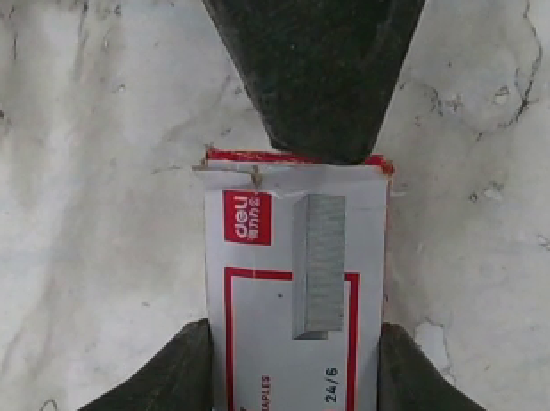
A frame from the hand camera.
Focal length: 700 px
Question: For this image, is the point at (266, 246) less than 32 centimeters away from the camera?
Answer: Yes.

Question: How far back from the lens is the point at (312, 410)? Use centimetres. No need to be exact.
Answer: ~14 centimeters.

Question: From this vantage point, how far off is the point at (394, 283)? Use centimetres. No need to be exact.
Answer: ~18 centimeters.

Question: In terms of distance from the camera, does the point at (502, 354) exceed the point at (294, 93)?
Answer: Yes.

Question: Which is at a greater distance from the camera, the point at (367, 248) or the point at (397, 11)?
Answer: The point at (367, 248).

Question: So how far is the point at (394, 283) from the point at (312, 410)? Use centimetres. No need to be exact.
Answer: ~5 centimeters.

